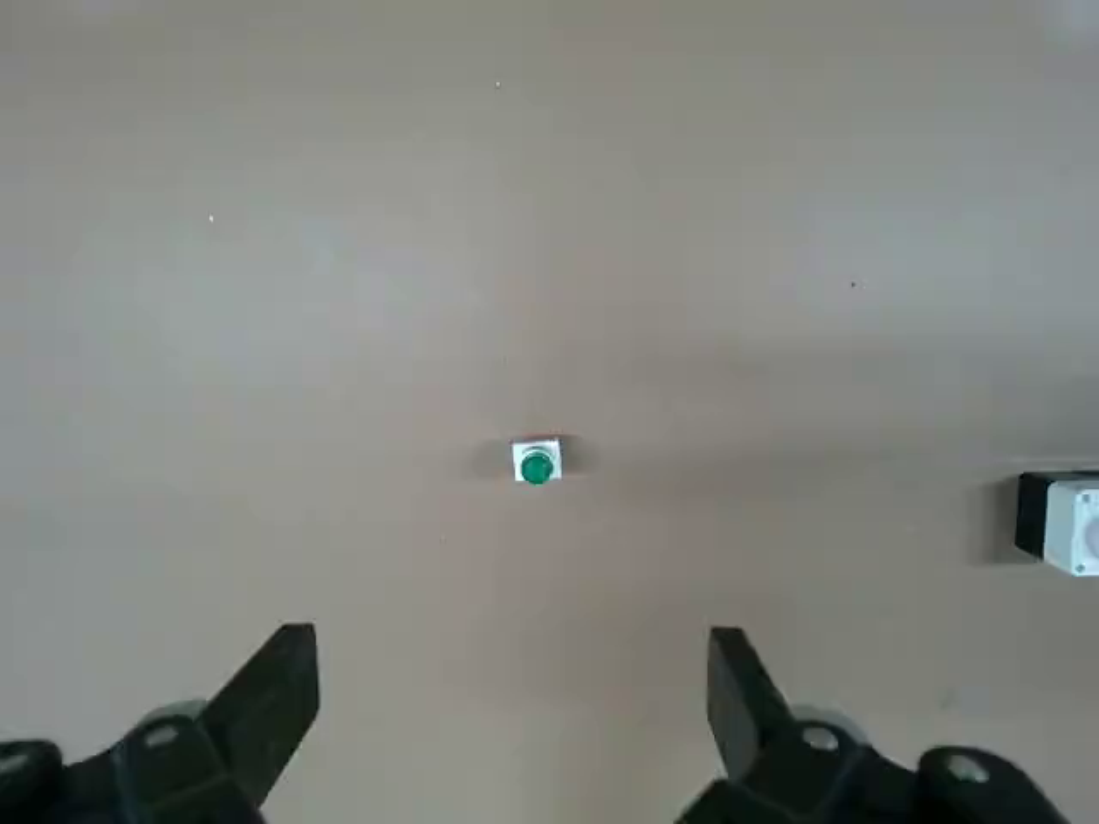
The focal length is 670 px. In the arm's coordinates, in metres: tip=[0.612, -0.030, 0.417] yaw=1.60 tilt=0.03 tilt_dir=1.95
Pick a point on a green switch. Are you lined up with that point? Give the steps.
Green switch: at (534, 464)
Going straight down, the gripper lands at: (538, 424)
Error right in the image ≈ -0.002 m
Error up in the image ≈ -0.021 m
Image right, in the arm's axes = (cos(yaw), sin(yaw)) = (cos(1.60), sin(1.60)) = (-0.029, 1.000)
Image up, in the arm's axes = (-sin(yaw), cos(yaw)) = (-1.000, -0.029)
Move = error right × image right + error up × image up = -0.002 × (-0.029, 1.000) + (-0.021) × (-1.000, -0.029) = (0.021, -0.001) m
Goal = tip + move = (0.612, -0.030) + (0.021, -0.001) = (0.633, -0.031) m
Distance to move = √(0.021² + (-0.001)²) = 0.021 m
Lined up (within 0.02 m)? 0.021 ≥ 0.02, so no
